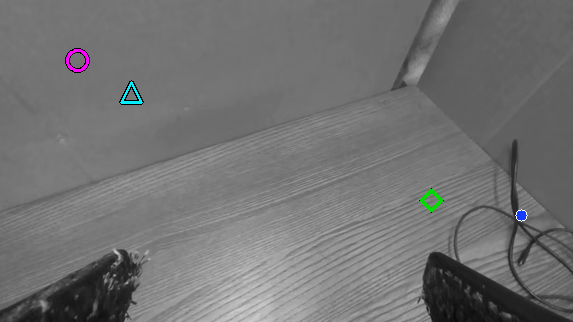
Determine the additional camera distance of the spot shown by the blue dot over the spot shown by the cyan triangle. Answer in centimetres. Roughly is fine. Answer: 8 cm
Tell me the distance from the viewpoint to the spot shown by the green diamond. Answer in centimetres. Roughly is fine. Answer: 53 cm
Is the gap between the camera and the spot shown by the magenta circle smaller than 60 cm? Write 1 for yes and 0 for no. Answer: 1
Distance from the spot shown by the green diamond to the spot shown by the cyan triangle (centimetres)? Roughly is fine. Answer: 53 cm
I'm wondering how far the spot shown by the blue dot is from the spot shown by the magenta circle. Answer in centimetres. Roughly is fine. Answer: 74 cm
